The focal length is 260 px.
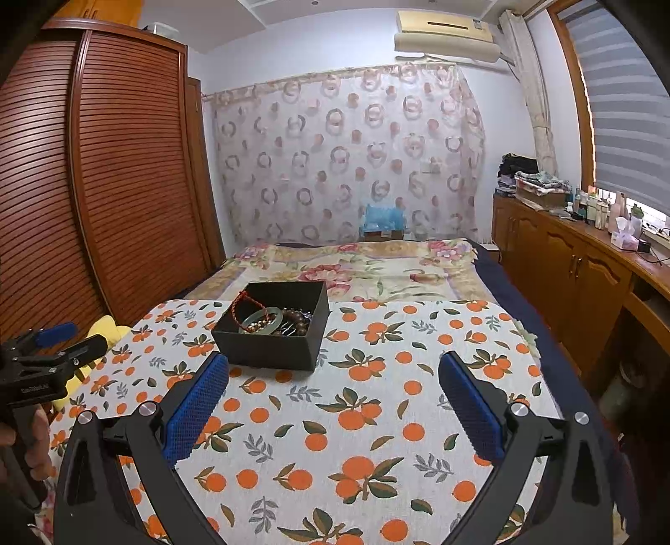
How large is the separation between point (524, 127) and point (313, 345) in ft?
8.093

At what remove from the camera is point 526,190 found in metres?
1.302

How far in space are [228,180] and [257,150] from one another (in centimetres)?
39.8

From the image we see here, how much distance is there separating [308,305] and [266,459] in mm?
238

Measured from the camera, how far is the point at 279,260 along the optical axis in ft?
4.736

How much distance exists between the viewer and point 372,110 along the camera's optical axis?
5.595 feet

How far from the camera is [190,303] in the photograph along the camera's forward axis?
1.556 feet

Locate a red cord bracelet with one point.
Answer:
[243,309]

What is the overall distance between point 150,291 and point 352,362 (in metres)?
1.039

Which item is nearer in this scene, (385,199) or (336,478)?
(336,478)

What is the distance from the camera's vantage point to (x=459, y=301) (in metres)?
0.385

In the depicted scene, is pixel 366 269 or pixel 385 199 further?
pixel 385 199

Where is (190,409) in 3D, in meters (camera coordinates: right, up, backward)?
(-0.050, -0.044, -0.072)

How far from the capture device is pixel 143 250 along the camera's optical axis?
0.886m

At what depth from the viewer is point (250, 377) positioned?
0.295 m

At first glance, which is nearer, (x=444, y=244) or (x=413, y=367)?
(x=413, y=367)

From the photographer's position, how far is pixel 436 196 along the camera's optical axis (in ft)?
6.260

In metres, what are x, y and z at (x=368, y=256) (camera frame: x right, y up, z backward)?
(0.188, 0.141, -1.371)
